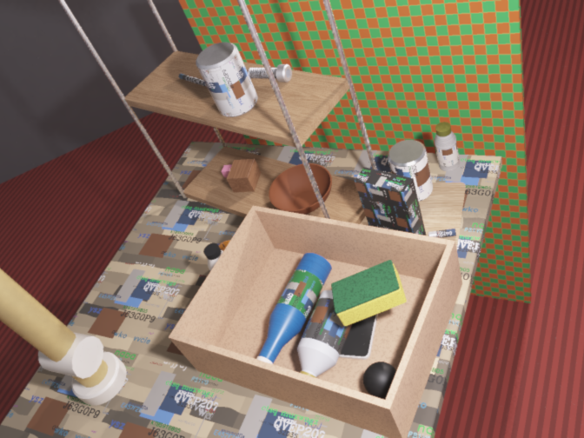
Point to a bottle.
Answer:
(295, 304)

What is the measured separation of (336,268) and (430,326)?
0.275 metres

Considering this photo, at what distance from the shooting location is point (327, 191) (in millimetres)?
1222

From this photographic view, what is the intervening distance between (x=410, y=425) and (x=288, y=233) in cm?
42.9

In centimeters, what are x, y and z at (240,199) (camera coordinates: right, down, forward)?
(-11.5, -4.3, 135.7)

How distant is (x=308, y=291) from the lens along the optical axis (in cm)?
108.5

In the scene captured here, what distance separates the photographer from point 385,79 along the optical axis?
1.452 meters

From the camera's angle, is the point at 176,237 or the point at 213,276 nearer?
the point at 213,276

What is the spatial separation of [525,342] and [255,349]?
1095mm

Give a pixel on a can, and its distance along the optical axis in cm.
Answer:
(412, 165), 113.7 cm

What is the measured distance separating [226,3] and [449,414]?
129.6 cm

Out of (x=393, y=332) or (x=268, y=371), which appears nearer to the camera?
(x=268, y=371)

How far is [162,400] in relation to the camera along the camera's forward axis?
1.091 meters

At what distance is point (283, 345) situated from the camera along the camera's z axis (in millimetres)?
1053

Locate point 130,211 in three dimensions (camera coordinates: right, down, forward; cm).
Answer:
(-74.9, -3.4, 286.6)

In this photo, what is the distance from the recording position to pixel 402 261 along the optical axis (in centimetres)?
106.9

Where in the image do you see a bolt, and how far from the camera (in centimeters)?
[279, 73], 108.6 centimeters

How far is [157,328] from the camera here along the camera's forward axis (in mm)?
1205

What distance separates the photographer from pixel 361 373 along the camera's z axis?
39.40 inches

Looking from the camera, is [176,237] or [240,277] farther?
[176,237]
